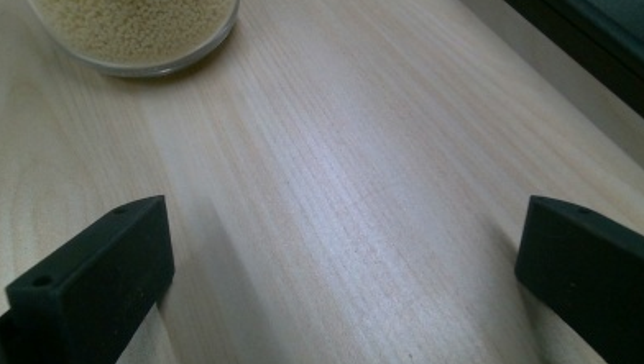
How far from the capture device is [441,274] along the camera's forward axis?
127 millimetres

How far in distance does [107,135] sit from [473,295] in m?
0.16

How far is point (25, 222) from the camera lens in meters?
0.14

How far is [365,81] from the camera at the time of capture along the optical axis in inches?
6.66

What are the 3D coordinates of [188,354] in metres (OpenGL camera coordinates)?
(-0.044, -0.057, -0.114)

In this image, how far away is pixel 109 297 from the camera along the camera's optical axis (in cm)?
6.7

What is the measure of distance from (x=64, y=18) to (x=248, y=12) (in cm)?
9.1

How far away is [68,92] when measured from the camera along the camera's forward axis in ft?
0.55

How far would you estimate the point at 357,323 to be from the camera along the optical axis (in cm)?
12.0

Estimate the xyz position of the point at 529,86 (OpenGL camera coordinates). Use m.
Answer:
(0.095, 0.044, -0.166)

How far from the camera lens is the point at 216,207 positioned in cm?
13.9

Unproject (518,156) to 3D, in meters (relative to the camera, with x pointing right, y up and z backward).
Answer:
(0.081, 0.011, -0.149)

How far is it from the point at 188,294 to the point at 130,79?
113 mm

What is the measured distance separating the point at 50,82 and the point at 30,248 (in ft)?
0.29

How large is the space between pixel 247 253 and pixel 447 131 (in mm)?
98

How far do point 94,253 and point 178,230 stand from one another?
0.07m

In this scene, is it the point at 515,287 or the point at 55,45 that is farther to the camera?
the point at 55,45

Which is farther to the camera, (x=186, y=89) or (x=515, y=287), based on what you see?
(x=186, y=89)

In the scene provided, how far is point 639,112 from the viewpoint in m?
0.15

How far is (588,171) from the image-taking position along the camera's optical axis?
0.479 ft
